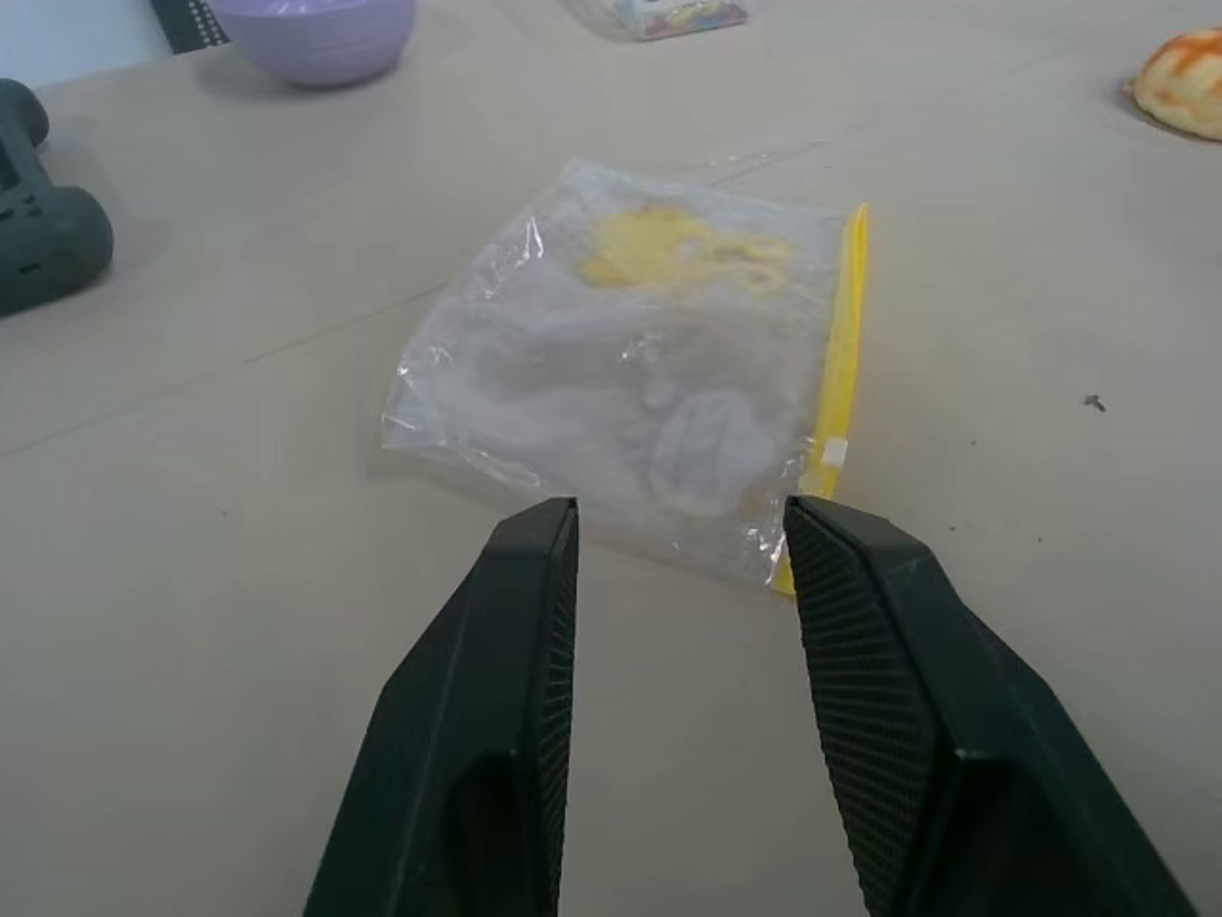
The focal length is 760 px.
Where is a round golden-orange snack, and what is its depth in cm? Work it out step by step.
Location: (1177, 86)
Endpoints: (1177, 37), (1177, 127)
Apparent size = 127 - 37 = 90 px
Physical size ≈ 4.7 cm
Distance = focal length · physical size / apparent size = 760 · 4.7 / 90 = 39.7 cm
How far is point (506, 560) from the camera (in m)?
0.08
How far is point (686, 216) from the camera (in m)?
0.33
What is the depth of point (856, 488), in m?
0.23
